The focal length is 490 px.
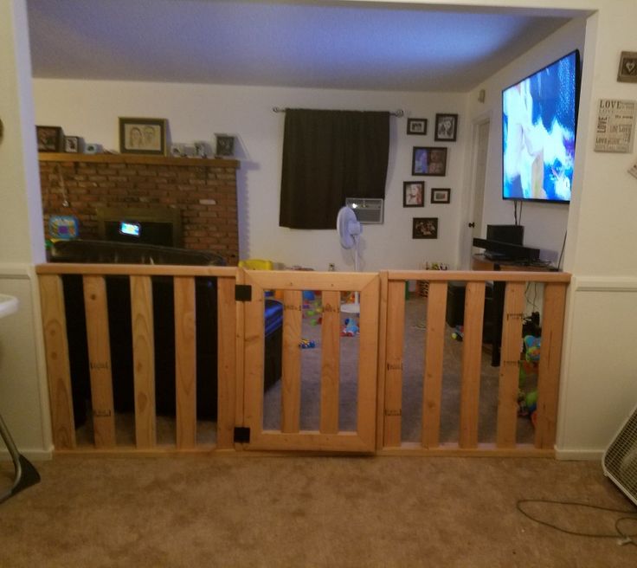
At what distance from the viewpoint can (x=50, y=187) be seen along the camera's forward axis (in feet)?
18.1

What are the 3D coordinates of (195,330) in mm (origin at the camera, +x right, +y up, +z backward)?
(-539, -202, -2135)

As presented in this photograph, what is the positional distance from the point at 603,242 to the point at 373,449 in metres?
1.34

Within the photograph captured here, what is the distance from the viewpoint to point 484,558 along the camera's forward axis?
162cm

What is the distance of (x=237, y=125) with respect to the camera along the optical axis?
18.5 ft

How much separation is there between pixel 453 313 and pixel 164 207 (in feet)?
11.2

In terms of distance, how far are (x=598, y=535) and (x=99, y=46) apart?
4778 mm

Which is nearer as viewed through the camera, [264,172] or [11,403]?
[11,403]

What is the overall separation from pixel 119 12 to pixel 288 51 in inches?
54.6

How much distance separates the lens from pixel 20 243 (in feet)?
6.56

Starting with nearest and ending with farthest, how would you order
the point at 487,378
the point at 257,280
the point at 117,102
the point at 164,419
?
the point at 257,280 < the point at 164,419 < the point at 487,378 < the point at 117,102

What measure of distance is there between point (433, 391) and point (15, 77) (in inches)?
84.3

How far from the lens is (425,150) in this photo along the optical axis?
18.8 ft

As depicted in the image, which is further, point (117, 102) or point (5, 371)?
point (117, 102)

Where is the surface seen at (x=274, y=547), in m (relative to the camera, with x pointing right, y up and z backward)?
(-0.15, -0.90, -1.66)

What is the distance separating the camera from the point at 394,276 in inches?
82.2

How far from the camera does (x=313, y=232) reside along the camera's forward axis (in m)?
5.82

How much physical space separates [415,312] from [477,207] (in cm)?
147

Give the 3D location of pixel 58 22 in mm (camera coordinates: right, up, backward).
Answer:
(-1911, 1923, -3588)

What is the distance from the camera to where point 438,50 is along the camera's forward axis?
3977mm

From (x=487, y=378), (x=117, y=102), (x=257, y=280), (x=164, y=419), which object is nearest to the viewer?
(x=257, y=280)

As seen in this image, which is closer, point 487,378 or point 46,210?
point 487,378

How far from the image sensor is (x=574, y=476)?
2.10 m
